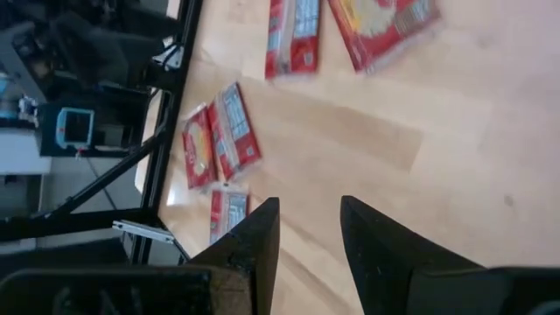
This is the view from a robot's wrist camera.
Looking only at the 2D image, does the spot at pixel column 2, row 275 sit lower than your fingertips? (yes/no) Yes
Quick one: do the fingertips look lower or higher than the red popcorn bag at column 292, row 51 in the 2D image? Lower
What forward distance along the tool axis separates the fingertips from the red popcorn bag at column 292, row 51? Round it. Approx. 35 cm
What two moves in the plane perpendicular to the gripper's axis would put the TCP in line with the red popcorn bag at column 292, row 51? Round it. Right by 1 cm; up by 6 cm
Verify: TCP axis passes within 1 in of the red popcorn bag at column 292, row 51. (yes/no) No
